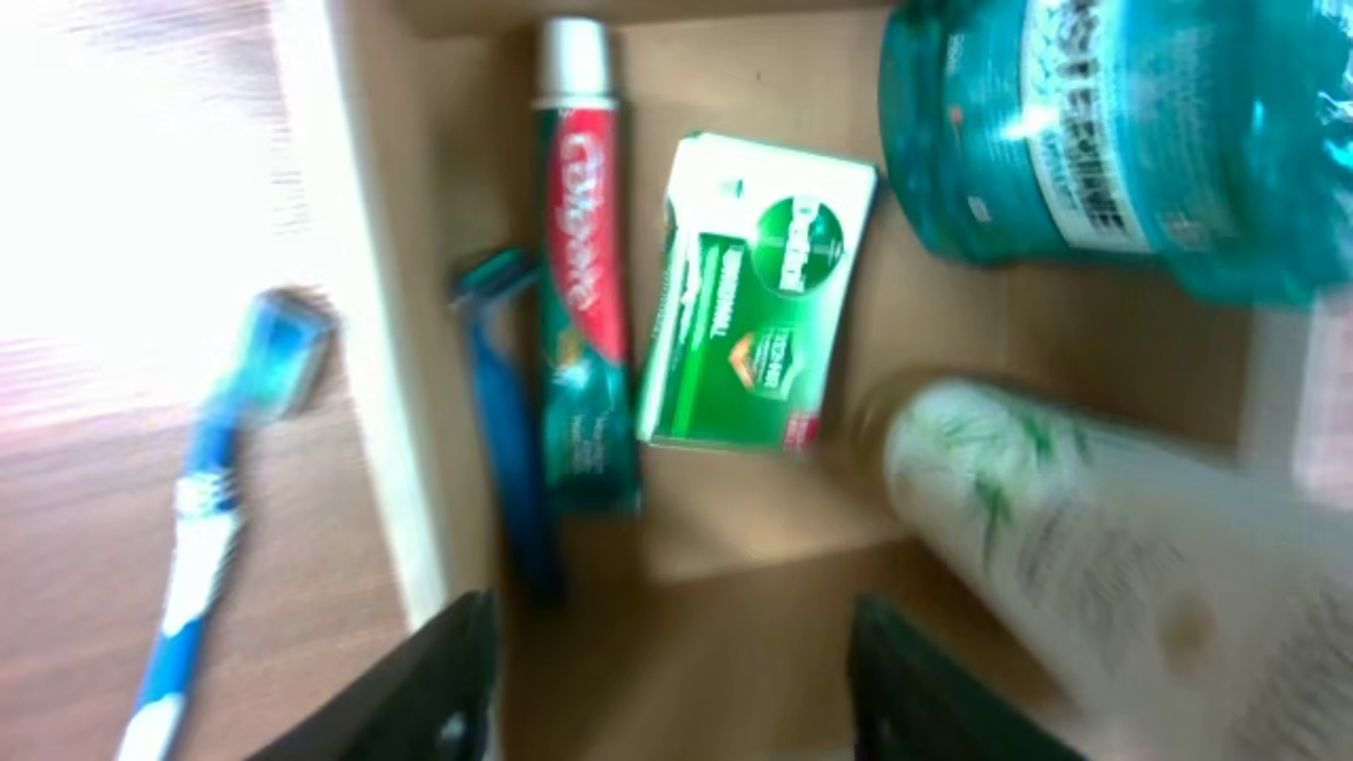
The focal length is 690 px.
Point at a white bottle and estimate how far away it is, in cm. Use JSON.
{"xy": [1157, 567], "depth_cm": 12.7}
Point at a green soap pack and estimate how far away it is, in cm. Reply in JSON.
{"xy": [768, 203], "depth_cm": 18.8}
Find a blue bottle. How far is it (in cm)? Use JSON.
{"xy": [1121, 130], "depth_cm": 12.6}
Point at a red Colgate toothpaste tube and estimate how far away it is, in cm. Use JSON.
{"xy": [584, 337], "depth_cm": 20.0}
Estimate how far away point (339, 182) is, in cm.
10.7
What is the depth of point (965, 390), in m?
0.21
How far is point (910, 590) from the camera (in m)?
0.23
